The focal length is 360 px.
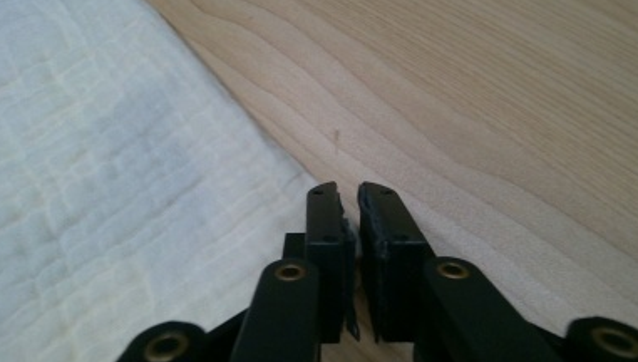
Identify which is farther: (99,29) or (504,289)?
(99,29)

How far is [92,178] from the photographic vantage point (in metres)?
0.132

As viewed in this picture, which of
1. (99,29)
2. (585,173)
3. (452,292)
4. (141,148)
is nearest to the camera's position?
(452,292)

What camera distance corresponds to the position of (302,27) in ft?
0.513

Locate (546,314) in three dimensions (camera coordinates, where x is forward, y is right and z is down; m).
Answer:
(0.097, 0.061, 0.036)

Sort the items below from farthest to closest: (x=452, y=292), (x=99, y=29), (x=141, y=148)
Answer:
(x=99, y=29)
(x=141, y=148)
(x=452, y=292)

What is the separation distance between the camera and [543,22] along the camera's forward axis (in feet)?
0.472

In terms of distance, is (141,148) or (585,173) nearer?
(585,173)

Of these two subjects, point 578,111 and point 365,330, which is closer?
point 365,330

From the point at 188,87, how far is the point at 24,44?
0.311 feet

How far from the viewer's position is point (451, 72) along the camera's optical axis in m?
0.137

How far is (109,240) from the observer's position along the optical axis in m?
0.120

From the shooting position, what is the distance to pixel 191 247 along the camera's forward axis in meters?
0.116

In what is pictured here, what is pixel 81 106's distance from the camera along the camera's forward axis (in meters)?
0.149

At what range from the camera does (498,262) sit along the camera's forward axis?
10.4 cm

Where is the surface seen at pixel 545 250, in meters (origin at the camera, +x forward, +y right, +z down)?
(0.105, 0.065, 0.020)

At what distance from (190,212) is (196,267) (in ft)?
0.064

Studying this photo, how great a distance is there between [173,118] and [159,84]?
0.020m

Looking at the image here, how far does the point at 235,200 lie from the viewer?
0.400 ft

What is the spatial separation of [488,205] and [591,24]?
9.1 cm

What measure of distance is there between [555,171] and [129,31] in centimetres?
18.3

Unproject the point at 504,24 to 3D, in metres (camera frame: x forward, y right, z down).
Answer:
(0.145, 0.074, -0.062)
